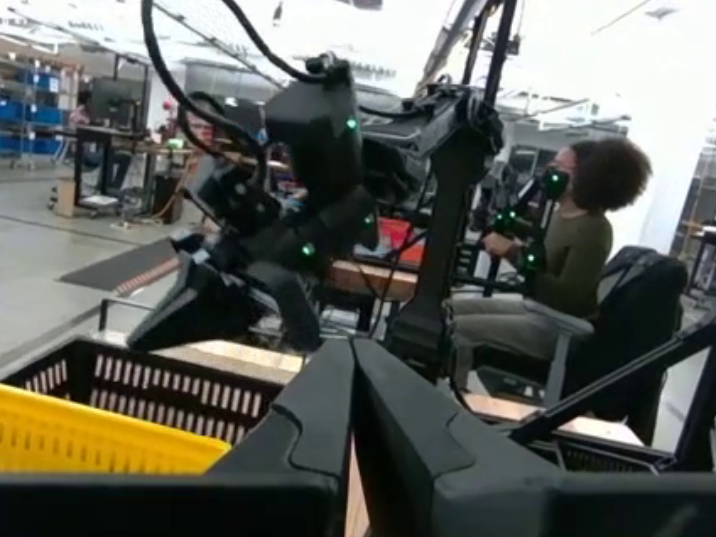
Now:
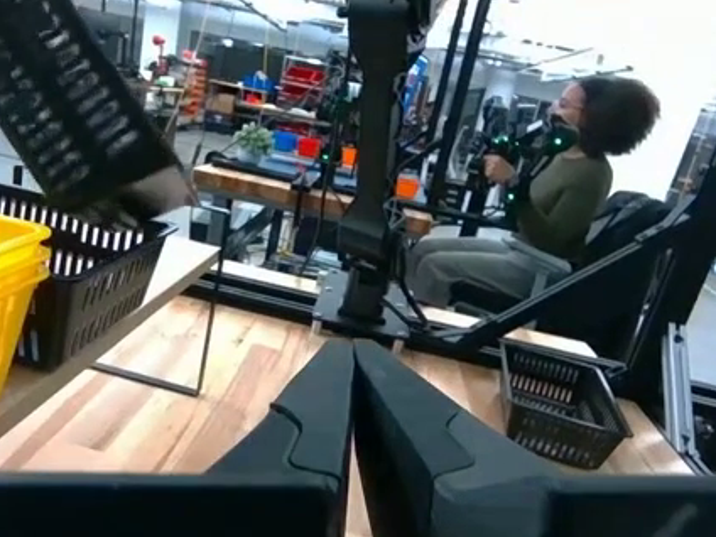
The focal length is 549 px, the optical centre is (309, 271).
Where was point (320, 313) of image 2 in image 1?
hidden
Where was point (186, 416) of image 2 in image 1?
hidden
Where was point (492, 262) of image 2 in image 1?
[512, 325]
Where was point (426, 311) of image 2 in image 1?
[469, 399]
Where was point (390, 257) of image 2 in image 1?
[444, 357]
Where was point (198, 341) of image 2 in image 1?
hidden
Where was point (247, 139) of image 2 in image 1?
hidden
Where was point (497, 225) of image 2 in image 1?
[517, 291]
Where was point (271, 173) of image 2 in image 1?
hidden
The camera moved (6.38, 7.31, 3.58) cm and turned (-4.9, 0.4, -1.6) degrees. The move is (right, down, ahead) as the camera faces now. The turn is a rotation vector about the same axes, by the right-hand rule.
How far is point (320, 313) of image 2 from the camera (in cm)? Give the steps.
Same point in image 1: hidden, so can't triangulate
Estimated depth: about 72.4 cm
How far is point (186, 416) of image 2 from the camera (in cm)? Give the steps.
Same point in image 1: hidden, so can't triangulate
Estimated depth: about 49.4 cm
